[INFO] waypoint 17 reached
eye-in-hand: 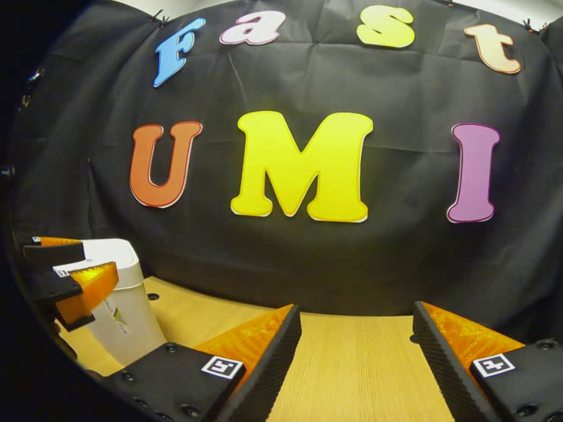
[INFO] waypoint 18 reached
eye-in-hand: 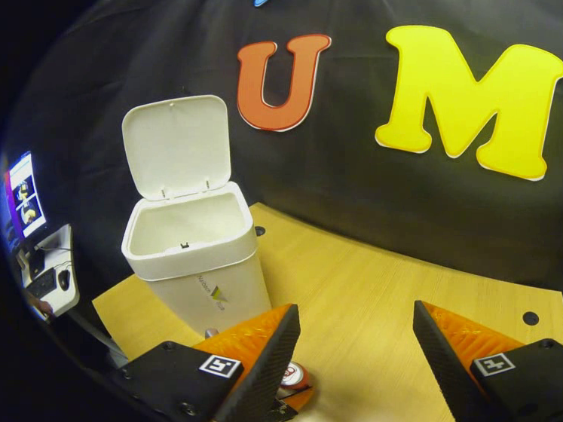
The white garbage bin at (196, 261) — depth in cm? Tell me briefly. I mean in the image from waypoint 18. I'd estimate 30.7 centimetres.
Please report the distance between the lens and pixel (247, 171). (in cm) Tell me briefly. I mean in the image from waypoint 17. I'd say 63.6 centimetres.
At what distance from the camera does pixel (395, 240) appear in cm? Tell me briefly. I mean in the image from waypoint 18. Close to 58.6 centimetres.
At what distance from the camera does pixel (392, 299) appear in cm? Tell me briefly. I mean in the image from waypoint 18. Its depth is about 49.2 centimetres.
